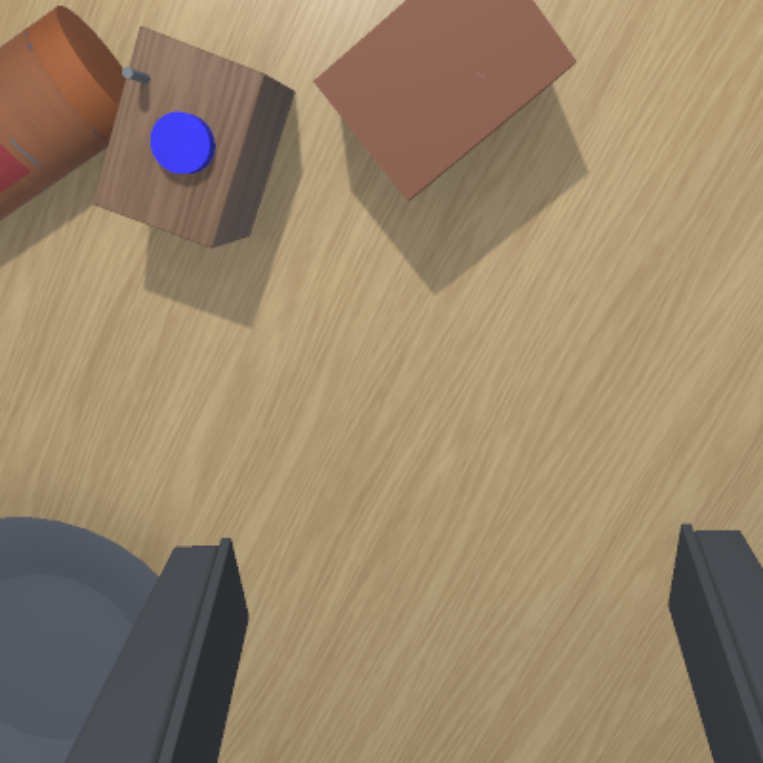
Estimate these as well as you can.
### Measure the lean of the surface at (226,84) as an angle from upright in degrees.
approx. 90°

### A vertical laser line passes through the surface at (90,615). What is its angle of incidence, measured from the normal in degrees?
approx. 0°

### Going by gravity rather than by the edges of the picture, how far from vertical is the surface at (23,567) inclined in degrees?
approx. 68°

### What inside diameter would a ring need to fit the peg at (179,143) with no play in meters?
approx. 0.024 meters

